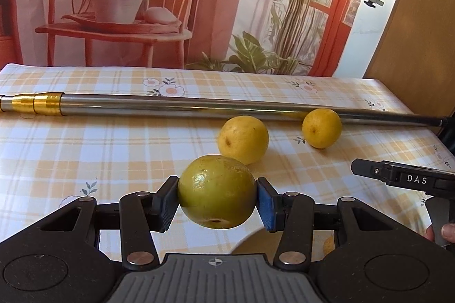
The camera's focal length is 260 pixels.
To stretch a string straight from the camera to one object, which needs the longer string, the larger fruit at pixel column 217, row 192 or the yellow lemon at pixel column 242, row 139?
=> The yellow lemon.
Sweeping a ruler's edge top-to-bottom across the picture, which object does it meet first, the yellow lemon or the larger fruit at pixel column 217, row 192?
=> The yellow lemon.
